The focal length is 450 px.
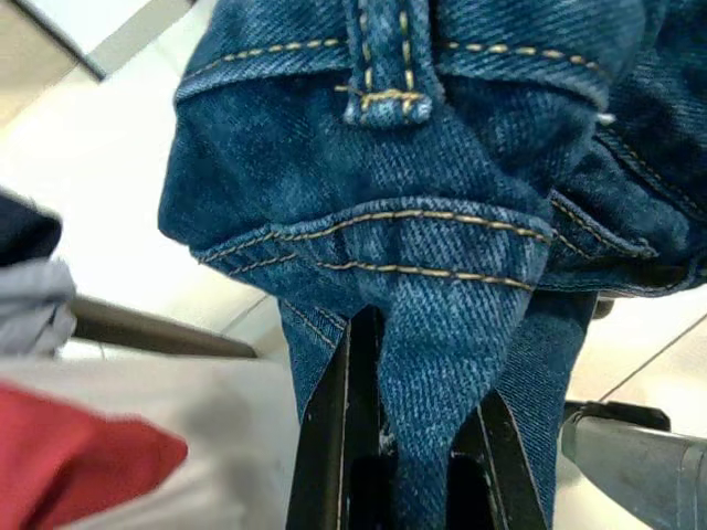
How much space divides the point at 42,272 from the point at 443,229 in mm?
368

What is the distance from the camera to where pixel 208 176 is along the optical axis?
0.311 ft

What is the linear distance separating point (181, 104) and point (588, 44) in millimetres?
71

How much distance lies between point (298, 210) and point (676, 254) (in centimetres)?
10.6

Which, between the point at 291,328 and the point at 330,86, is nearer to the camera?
the point at 330,86

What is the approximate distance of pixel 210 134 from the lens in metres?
0.086

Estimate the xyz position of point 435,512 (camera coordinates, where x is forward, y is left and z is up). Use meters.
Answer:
(0.062, -0.012, -0.035)

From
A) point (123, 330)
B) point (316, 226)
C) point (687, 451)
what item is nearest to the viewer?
point (316, 226)

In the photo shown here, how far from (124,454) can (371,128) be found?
11.30 inches

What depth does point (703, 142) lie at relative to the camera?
0.098m

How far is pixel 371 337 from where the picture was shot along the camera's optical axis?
0.266ft

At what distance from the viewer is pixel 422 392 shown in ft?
0.214

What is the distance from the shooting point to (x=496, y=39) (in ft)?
0.207

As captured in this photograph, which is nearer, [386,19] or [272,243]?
[386,19]

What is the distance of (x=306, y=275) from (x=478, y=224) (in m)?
0.049

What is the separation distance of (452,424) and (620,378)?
78.7 centimetres

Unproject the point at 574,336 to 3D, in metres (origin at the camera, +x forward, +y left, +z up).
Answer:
(0.129, -0.064, -0.022)

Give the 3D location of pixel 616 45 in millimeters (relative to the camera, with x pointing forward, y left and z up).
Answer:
(69, -41, 33)

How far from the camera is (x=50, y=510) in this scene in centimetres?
23.8

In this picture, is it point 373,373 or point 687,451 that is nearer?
point 373,373

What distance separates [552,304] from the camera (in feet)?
0.413

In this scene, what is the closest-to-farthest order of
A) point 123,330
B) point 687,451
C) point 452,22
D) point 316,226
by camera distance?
point 452,22 < point 316,226 < point 687,451 < point 123,330

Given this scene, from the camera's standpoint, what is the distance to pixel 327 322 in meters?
0.126
